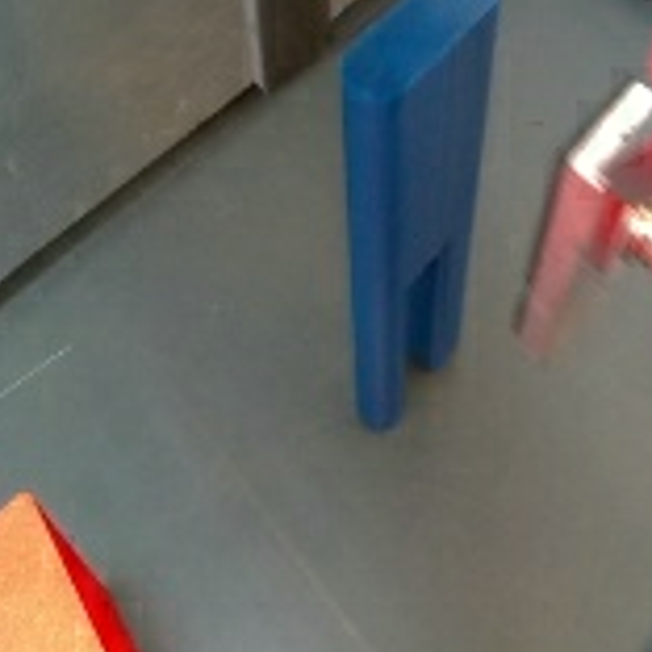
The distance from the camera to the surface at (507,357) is 8.4 in.
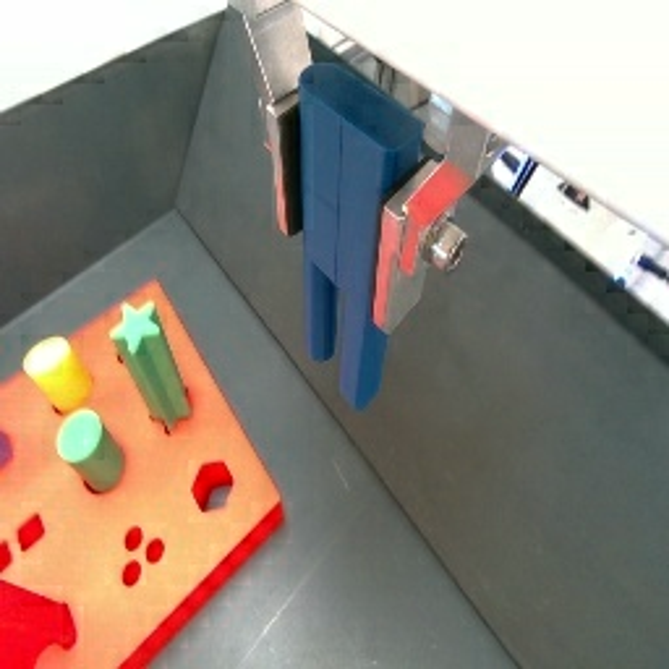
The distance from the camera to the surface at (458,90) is 2.8 in.
